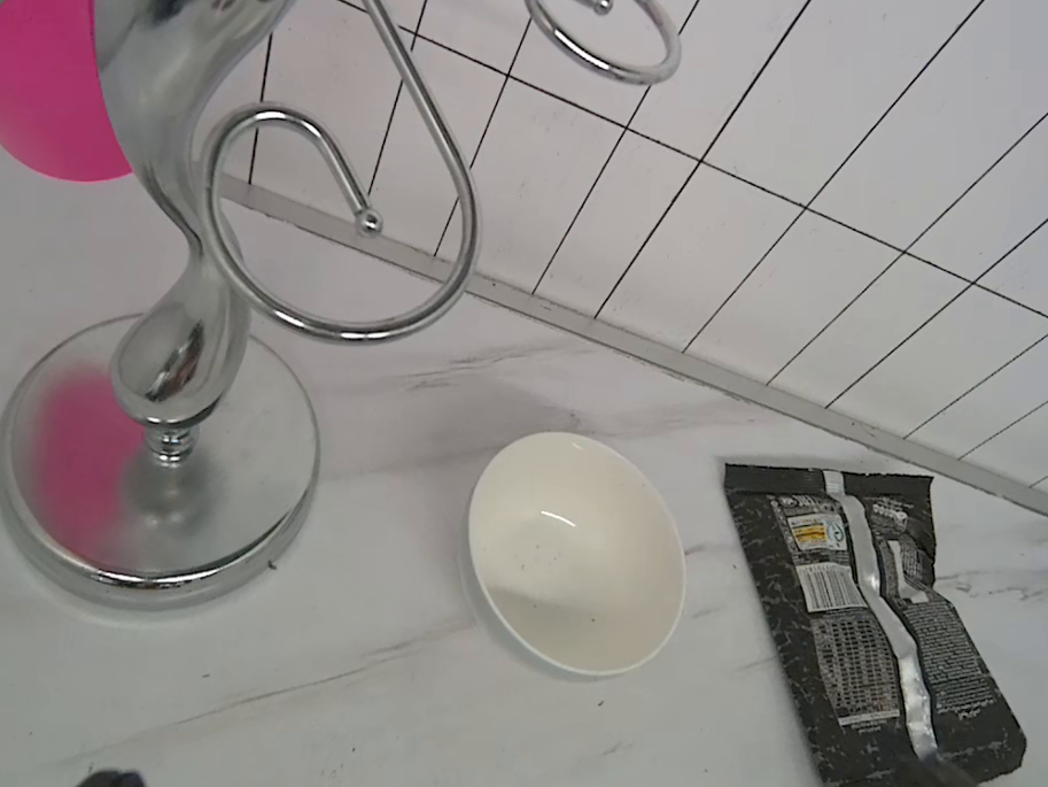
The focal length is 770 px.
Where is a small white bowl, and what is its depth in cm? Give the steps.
Position in the image: (575, 565)
Edge pixels: (467, 556), (683, 556)
Size in the image = 683 − 467 = 216 px
Physical size ≈ 11.4 cm
Distance from the camera = focal length × physical size / size in the image = 770 × 11.4 / 216 = 40.6 cm
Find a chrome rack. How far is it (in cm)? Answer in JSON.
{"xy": [179, 144], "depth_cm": 23.0}
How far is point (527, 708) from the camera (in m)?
0.400
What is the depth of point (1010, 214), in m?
0.488
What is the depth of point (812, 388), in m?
0.627
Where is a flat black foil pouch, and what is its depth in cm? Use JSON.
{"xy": [874, 632], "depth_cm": 48.9}
